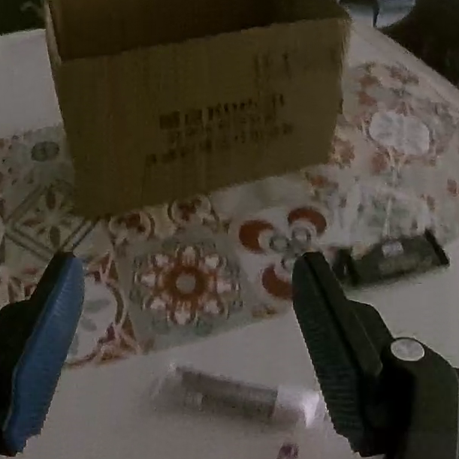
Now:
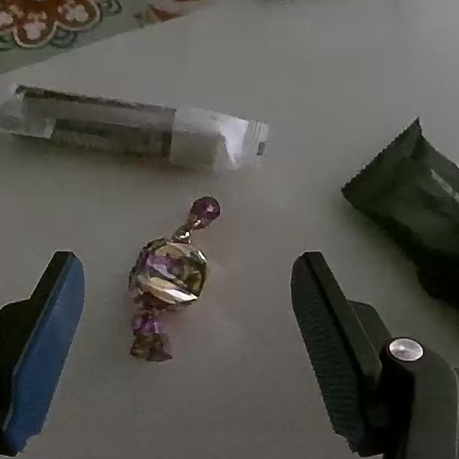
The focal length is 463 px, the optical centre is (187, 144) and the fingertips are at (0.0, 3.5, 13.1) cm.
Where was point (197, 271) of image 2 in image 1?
out of view
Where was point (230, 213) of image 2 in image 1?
[306, 458]
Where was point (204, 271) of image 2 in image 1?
out of view
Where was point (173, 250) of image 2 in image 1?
out of view
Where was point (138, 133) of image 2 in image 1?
[254, 405]
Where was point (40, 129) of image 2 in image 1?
[193, 400]
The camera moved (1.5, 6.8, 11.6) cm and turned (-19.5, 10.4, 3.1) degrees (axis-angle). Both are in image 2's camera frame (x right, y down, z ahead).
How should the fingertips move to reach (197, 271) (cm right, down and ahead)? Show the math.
In image 1: out of view, so can't triangulate
Estimated depth ≈ 13.8 cm
Right of the camera = (x − centre x) × depth ÷ focal length = (197 − 187) × 13.8 ÷ 463 = 0.3 cm
Down from the camera = (y − centre y) × depth ÷ focal length = (271 − 144) × 13.8 ÷ 463 = 3.8 cm
From the fingertips = (right, down, depth) − fingertips = (0.3, 3.8, 13.8) − (0.0, 3.5, 13.1) = (0.3, 0.3, 0.7) cm
Would closing now pinch that exact spot? maybe
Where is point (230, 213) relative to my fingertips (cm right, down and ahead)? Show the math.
In image 1: (306, 458)
Lens distortion: too large to triangulate
Estimated depth ≈ 16.2 cm
Right of the camera = (x − centre x) × depth ÷ focal length = (230 − 187) × 16.2 ÷ 463 = 1.5 cm
Down from the camera = (y − centre y) × depth ÷ focal length = (213 − 144) × 16.2 ÷ 463 = 2.4 cm
From the fingertips = (right, down, depth) − fingertips = (1.5, 2.4, 16.2) − (0.0, 3.5, 13.1) = (1.5, -1.1, 3.1) cm
Would closing now pinch that exact spot? no
